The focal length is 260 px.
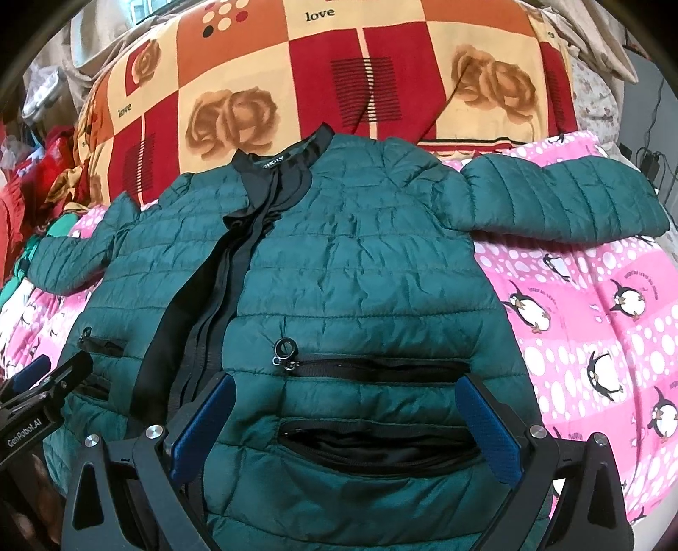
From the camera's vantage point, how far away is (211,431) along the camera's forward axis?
0.265 ft

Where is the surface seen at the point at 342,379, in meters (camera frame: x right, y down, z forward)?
(0.001, 0.046, 0.147)

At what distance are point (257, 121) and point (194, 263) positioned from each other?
32.0cm

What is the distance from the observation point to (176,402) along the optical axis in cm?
14.0

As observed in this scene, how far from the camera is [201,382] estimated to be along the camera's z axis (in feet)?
0.484

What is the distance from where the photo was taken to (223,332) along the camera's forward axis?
0.170 metres

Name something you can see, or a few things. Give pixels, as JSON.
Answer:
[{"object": "plug", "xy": [648, 157]}]

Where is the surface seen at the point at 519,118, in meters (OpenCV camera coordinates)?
(0.333, -0.341, 0.310)

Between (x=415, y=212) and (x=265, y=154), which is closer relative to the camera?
(x=415, y=212)

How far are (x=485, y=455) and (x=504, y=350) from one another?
0.092 meters

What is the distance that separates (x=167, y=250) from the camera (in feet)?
0.823

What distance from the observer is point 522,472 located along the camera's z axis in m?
0.049

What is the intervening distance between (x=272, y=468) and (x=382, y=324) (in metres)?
0.110

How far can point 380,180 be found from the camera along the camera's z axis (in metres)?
0.306

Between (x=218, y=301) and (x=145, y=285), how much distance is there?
0.365 ft

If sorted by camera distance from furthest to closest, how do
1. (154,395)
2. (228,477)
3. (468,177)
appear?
(468,177) > (154,395) > (228,477)

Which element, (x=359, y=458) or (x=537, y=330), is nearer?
(x=359, y=458)

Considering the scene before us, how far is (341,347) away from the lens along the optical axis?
0.522ft
